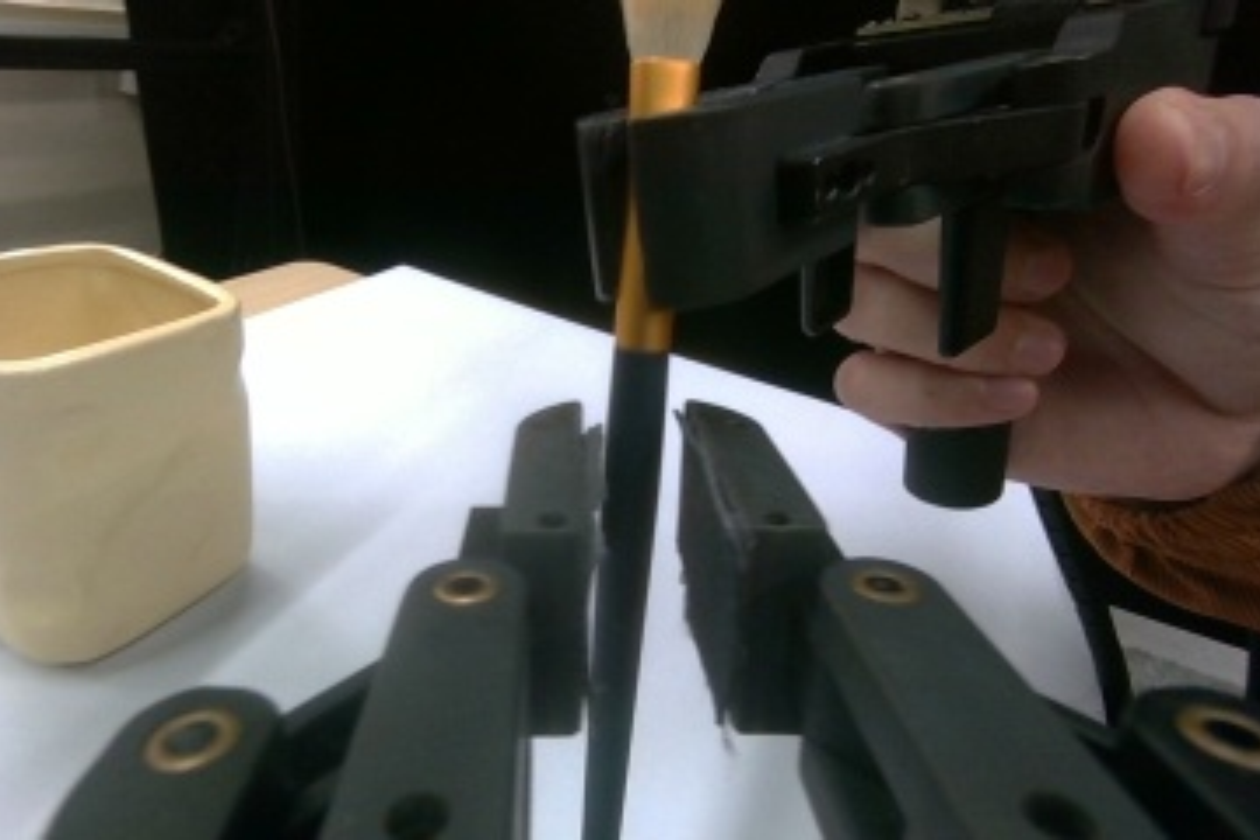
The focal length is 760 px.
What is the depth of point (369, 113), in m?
1.206
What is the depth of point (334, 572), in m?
0.301
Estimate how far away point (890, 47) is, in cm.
15.0
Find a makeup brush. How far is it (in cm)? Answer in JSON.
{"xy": [628, 516], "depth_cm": 9.1}
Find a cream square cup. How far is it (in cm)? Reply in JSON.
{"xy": [124, 453], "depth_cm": 21.7}
